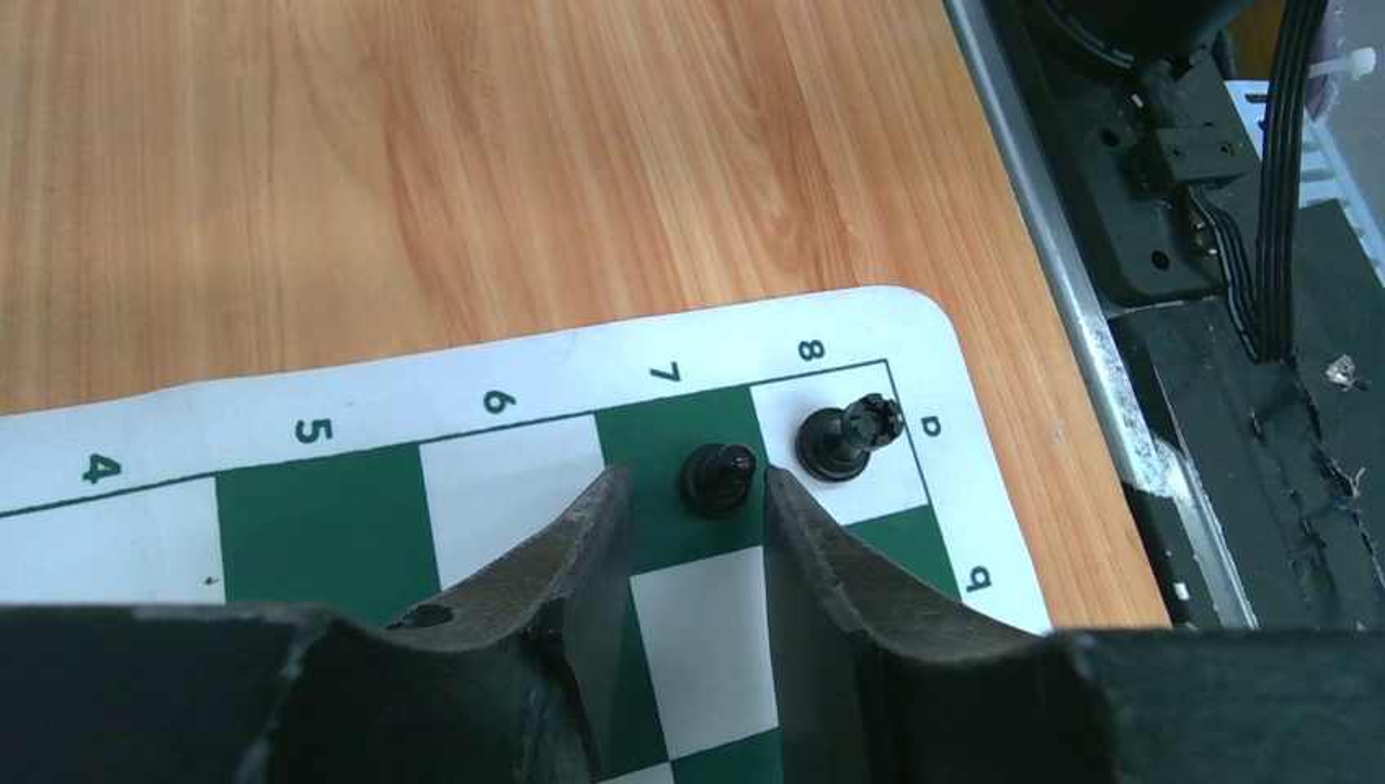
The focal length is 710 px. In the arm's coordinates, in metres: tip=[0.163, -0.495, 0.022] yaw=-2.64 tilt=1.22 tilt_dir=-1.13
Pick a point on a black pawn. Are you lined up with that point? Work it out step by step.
Black pawn: at (719, 466)
Where the gripper would land if lowered straight down: (694, 487)
Offset right in the image ≈ 0.006 m
Offset up in the image ≈ 0.004 m
Image right, in the arm's axes = (cos(yaw), sin(yaw)) = (cos(-2.64), sin(-2.64)) = (-0.877, -0.481)
Image up, in the arm's axes = (-sin(yaw), cos(yaw)) = (0.481, -0.877)
Move = offset right * image right + offset up * image up = 0.006 * (-0.877, -0.481) + 0.004 * (0.481, -0.877) = (-0.003, -0.006) m
New position = tip + move = (0.163, -0.495) + (-0.003, -0.006) = (0.160, -0.501) m
Distance to move = sqrt((-0.003)^2 + (-0.006)^2) = 0.007 m
Lined up (within 0.02 m)? 0.007 < 0.02, so yes
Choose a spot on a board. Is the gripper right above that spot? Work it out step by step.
Board: at (334, 485)
Where the gripper would land if lowered straight down: (694, 487)
Offset right in the image ≈ -0.073 m
Offset up in the image ≈ -0.004 m
Image right, in the arm's axes = (cos(yaw), sin(yaw)) = (cos(-2.64), sin(-2.64)) = (-0.877, -0.481)
Image up, in the arm's axes = (-sin(yaw), cos(yaw)) = (0.481, -0.877)
Move = offset right * image right + offset up * image up = -0.073 * (-0.877, -0.481) + (-0.004) * (0.481, -0.877) = (0.062, 0.039) m
New position = tip + move = (0.163, -0.495) + (0.062, 0.039) = (0.225, -0.456) m
Distance to move = sqrt(0.062^2 + 0.039^2) = 0.073 m
Lined up (within 0.02 m)? 0.073 >= 0.02, so no
